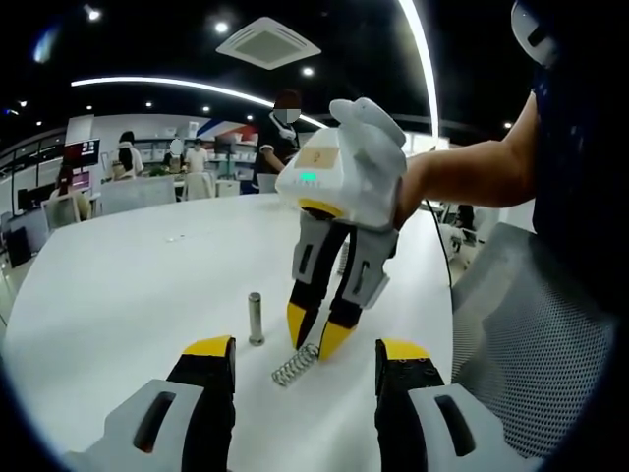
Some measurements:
**Please identify which of pixel 304,169 and pixel 432,351 is nearest the camera.
a) pixel 304,169
b) pixel 432,351**
a

**How far back is pixel 441,100 relative to pixel 304,160, as seen by the camera?
a) 1344 mm
b) 2498 mm**
b

**Which one is more distant from the lens: pixel 277,74 or pixel 311,120?
a) pixel 277,74
b) pixel 311,120**
b

**What distance is there between pixel 304,160 and pixel 311,120?
a) 9575 mm
b) 5552 mm**
b

